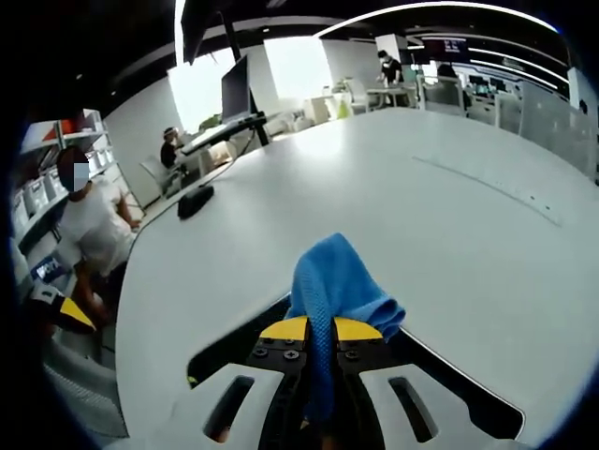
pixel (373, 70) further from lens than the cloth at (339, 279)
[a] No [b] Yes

b

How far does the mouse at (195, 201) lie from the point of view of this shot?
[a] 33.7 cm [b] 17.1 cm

a

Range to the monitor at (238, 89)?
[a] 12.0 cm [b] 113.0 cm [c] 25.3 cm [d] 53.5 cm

d

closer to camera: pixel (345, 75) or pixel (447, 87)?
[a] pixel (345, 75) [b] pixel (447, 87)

b

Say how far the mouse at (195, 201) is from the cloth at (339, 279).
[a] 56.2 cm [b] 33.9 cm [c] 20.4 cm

b

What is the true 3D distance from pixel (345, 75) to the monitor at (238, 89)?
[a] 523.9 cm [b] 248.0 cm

a

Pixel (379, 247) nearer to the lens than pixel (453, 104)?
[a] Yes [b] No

a

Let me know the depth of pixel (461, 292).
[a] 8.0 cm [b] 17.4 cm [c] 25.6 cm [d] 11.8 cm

d

